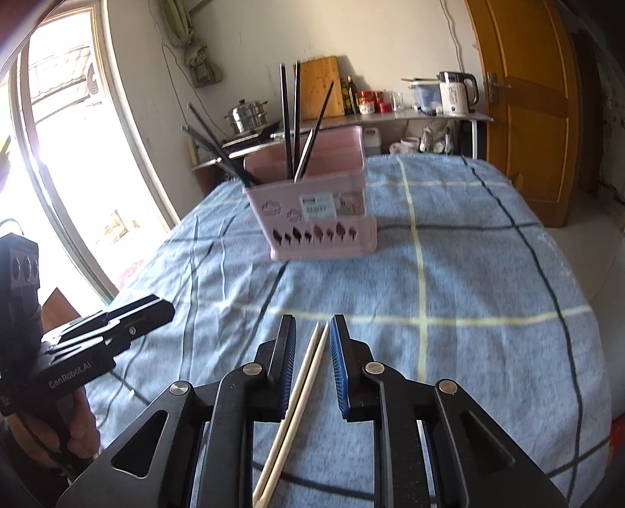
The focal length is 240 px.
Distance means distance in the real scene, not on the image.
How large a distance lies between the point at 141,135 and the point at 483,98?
195.5 centimetres

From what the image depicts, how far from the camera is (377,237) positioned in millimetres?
314

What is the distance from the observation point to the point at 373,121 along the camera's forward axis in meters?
1.04

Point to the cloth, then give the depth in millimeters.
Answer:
(488, 281), 205 millimeters

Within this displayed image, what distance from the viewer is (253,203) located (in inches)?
11.24

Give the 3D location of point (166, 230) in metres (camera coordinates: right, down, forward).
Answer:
(-1.007, -0.223, 1.454)

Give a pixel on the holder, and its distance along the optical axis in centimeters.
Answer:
(324,219), 27.9 centimeters

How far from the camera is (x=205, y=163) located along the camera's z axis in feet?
4.59

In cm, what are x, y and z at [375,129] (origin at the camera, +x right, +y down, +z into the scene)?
(41.1, -84.1, 131.9)

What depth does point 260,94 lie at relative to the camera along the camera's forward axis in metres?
1.43

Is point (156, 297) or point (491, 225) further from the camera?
point (491, 225)

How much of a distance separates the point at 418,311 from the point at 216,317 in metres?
0.23

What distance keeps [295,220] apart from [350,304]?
12.0 centimetres

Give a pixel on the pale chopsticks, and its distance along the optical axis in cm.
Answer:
(300, 395), 18.1 cm

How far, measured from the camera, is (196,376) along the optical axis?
0.700 ft

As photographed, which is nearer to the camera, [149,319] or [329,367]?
[149,319]

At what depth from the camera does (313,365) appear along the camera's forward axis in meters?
0.20

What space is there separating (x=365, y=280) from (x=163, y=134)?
1586 mm

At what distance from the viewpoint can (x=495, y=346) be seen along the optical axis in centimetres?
15.6

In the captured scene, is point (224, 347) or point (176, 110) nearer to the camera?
point (224, 347)
